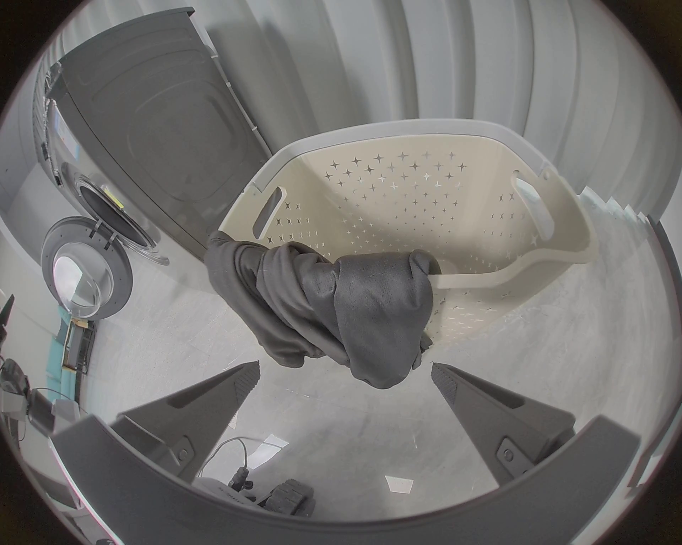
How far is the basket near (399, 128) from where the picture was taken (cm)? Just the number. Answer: 23.4
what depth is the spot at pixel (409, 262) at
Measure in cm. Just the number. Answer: 12.9
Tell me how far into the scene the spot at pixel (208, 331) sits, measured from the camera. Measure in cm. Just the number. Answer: 57.3
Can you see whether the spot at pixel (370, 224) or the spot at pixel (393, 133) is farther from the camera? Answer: spot at pixel (370, 224)
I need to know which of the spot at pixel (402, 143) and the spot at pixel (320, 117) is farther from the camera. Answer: spot at pixel (320, 117)
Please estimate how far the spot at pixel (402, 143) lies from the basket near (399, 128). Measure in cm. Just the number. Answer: 2.6
